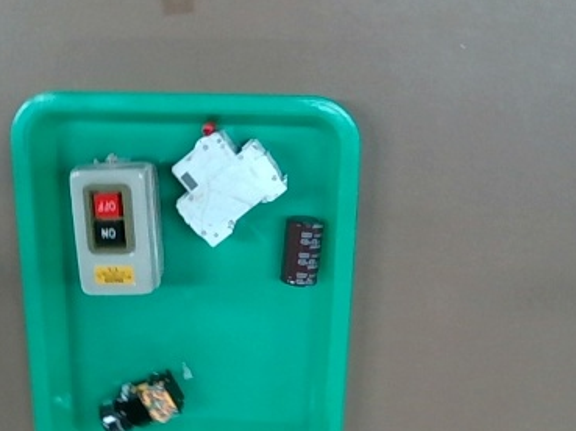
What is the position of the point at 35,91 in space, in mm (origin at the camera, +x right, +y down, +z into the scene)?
(-198, -97, 462)

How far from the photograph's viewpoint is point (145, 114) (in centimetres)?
45.0

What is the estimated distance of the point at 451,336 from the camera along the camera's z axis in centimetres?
51.3

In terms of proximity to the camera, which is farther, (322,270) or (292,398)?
(292,398)

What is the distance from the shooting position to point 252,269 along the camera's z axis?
0.49 meters

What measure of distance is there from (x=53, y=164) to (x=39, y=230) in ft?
0.17

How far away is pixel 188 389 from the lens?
0.52 meters

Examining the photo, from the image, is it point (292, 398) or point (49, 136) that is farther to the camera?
point (292, 398)

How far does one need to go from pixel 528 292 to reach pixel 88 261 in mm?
351

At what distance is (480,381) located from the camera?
523 mm

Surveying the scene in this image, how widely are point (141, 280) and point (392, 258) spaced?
20.1cm

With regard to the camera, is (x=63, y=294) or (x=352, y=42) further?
(x=63, y=294)

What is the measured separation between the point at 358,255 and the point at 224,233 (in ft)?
0.38

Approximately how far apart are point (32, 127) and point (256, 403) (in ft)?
0.97

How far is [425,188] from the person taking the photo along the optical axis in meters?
0.48

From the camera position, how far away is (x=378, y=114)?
47.1 cm

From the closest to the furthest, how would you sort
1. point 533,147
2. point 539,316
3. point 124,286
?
point 124,286, point 533,147, point 539,316

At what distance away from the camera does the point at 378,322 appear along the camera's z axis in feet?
1.67

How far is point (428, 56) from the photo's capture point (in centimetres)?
46.2

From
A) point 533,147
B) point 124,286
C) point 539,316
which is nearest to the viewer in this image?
point 124,286

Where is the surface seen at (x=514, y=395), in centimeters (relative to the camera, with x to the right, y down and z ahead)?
(19.3, 15.5, 52.7)

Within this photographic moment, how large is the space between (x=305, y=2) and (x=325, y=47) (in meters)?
0.04

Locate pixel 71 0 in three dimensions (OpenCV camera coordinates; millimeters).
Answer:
(-163, -161, 448)
